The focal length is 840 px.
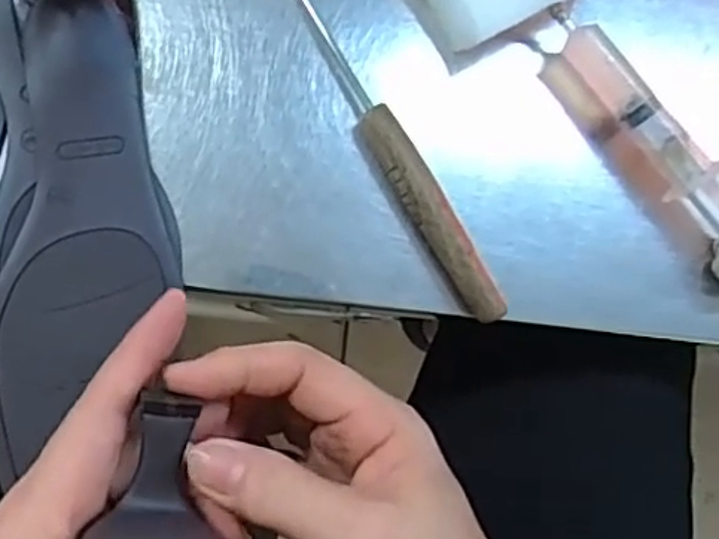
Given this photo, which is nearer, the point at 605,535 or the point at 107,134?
the point at 107,134

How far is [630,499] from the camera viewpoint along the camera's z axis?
1.476 feet

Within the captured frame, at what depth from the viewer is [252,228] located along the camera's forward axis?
357 millimetres

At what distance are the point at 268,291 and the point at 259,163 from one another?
0.055m

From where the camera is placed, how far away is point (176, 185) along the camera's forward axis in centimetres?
34.9

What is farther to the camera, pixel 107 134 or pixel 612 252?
pixel 612 252

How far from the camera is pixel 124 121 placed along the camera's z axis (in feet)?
1.129

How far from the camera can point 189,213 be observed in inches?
13.81

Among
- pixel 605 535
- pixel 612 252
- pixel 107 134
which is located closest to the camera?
pixel 107 134

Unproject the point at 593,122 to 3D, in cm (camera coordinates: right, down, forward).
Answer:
(10.5, -6.7, 39.4)

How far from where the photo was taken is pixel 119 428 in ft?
0.876

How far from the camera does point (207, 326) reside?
1180 mm

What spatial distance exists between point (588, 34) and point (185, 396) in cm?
22.3

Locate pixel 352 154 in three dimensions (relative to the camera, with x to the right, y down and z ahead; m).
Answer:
(-0.004, -0.049, 0.359)

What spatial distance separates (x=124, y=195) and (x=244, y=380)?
108mm

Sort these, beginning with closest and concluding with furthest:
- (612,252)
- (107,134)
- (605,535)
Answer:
1. (107,134)
2. (612,252)
3. (605,535)

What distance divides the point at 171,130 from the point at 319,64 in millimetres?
70

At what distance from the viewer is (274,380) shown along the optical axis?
28.5 centimetres

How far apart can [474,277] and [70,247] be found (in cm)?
16.6

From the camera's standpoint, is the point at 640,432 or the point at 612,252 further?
the point at 640,432

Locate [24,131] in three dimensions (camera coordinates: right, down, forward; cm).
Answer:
(-13.9, -5.7, 33.5)

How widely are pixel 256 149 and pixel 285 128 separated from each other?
0.050 ft

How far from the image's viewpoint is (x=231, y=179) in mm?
355
